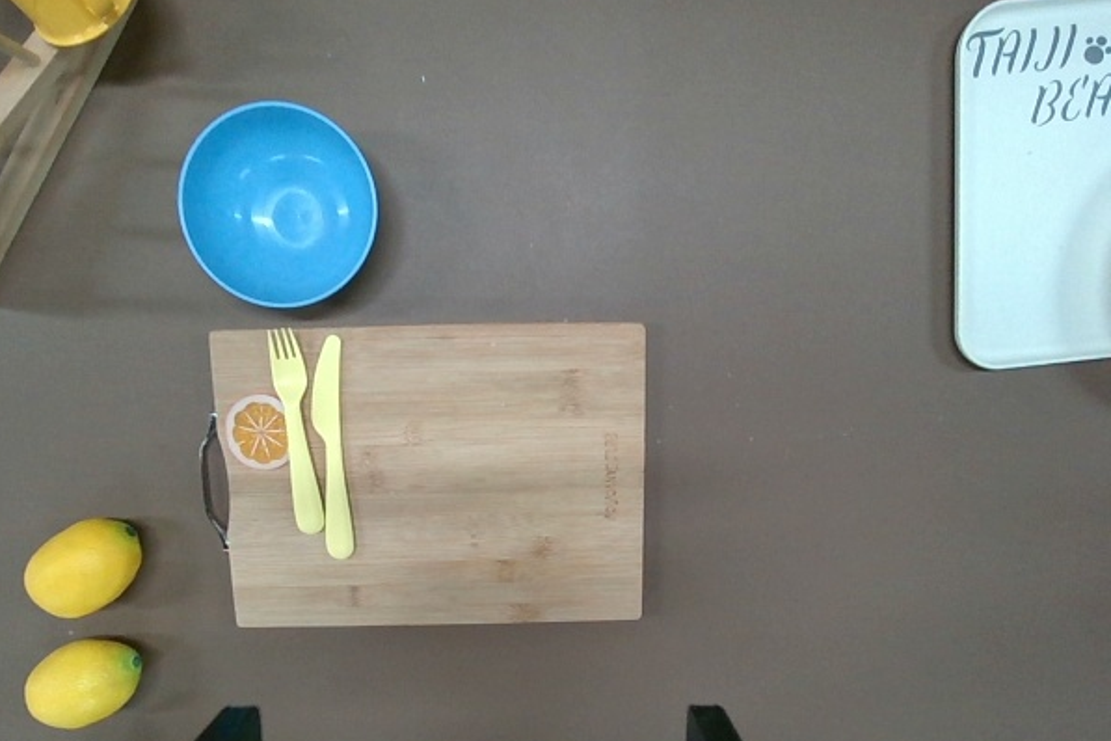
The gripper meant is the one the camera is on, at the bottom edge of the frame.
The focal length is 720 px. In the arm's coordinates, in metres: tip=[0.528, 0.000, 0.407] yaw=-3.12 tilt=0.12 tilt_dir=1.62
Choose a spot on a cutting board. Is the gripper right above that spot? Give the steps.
Cutting board: pixel (492, 436)
Where the gripper would land: (505, 423)
Offset right in the picture ~ -0.011 m
Offset up in the picture ~ -0.011 m
Picture right, in the arm's axes = (cos(yaw), sin(yaw)) = (cos(-3.12), sin(-3.12)) = (-1.000, -0.022)
Picture up, in the arm's axes = (-sin(yaw), cos(yaw)) = (0.022, -1.000)
Move = offset right * picture right + offset up * picture up = -0.011 * (-1.000, -0.022) + (-0.011) * (0.022, -1.000) = (0.011, 0.011) m
New position = tip + move = (0.528, 0.000) + (0.011, 0.011) = (0.539, 0.011) m
Distance to move = sqrt(0.011**2 + 0.011**2) = 0.016 m
Lined up (within 0.02 m)? 0.016 < 0.02, so yes
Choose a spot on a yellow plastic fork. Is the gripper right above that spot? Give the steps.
Yellow plastic fork: pixel (289, 377)
Where the gripper would land: (505, 423)
Offset right in the picture ~ -0.160 m
Offset up in the picture ~ 0.039 m
Picture right, in the arm's axes = (cos(yaw), sin(yaw)) = (cos(-3.12), sin(-3.12)) = (-1.000, -0.022)
Picture up, in the arm's axes = (-sin(yaw), cos(yaw)) = (0.022, -1.000)
Move = offset right * picture right + offset up * picture up = -0.160 * (-1.000, -0.022) + 0.039 * (0.022, -1.000) = (0.161, -0.035) m
New position = tip + move = (0.528, 0.000) + (0.161, -0.035) = (0.689, -0.035) m
Distance to move = sqrt(0.161**2 + (-0.035)**2) = 0.165 m
Lined up (within 0.02 m)? 0.165 >= 0.02, so no
